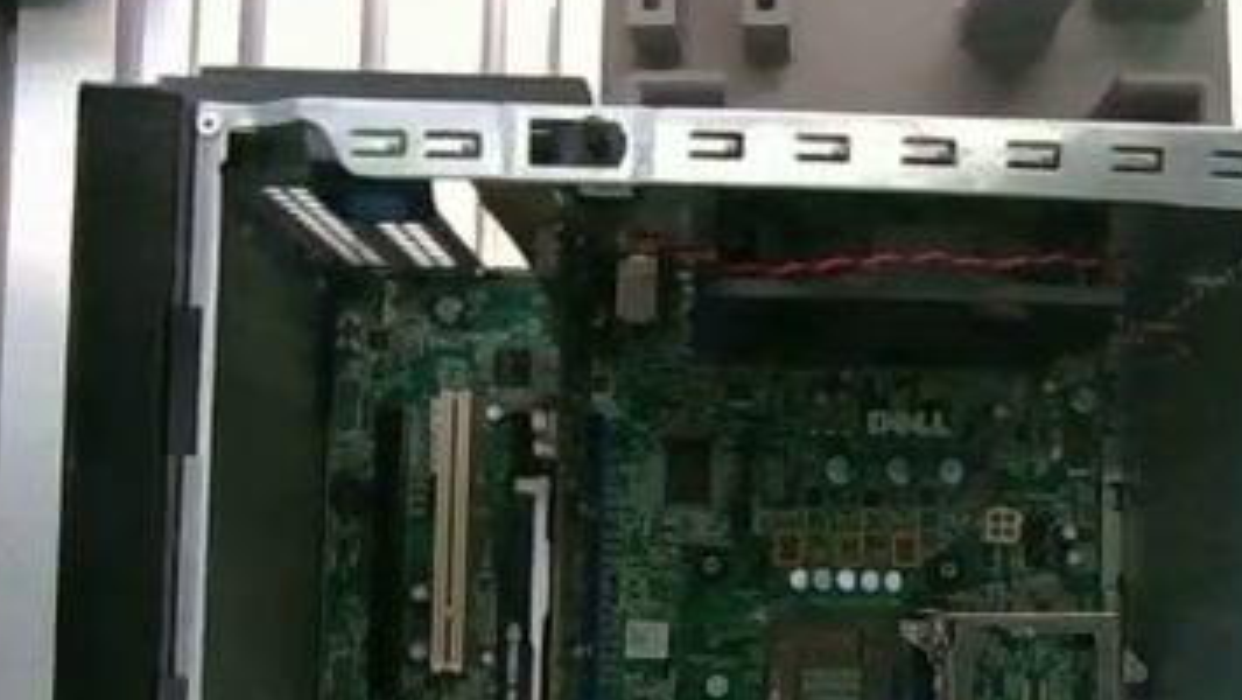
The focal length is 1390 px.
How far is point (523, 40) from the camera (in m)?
0.460
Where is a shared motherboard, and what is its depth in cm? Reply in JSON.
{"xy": [634, 561], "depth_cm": 43.5}
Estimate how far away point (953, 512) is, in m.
0.440
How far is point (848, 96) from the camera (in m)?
0.456
